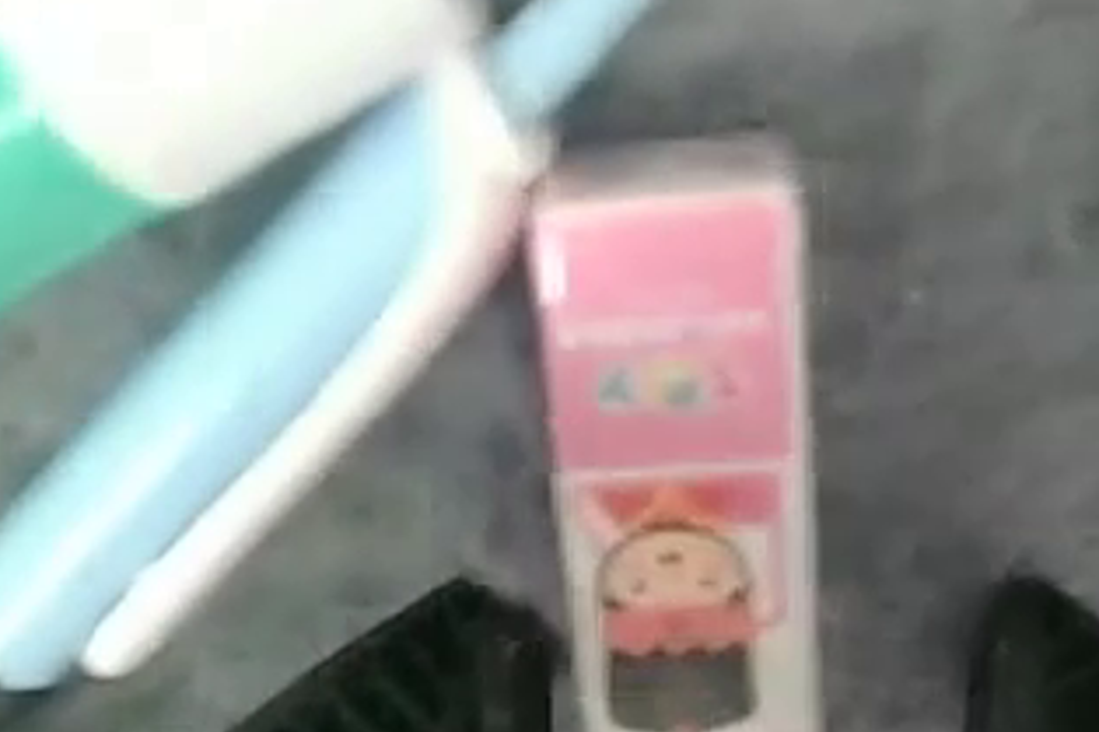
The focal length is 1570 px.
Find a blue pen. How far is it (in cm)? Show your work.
Location: (229, 422)
Opposite edges: (11, 511), (156, 643)
Size in the image = √((156 − 11)² + (643 − 511)²) = 196 px
Actual size ≈ 1.4 cm
Depth = focal length × actual size / size in the image = 1570 × 1.4 / 196 = 11.2 cm
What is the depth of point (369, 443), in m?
0.119
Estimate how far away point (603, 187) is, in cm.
10.3
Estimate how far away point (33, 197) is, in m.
0.095
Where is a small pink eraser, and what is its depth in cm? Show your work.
Location: (666, 246)
Opposite edges: (566, 572), (814, 562)
Size in the image = √((814 − 566)² + (572 − 562)²) = 248 px
Actual size ≈ 1.7 cm
Depth = focal length × actual size / size in the image = 1570 × 1.7 / 248 = 10.8 cm
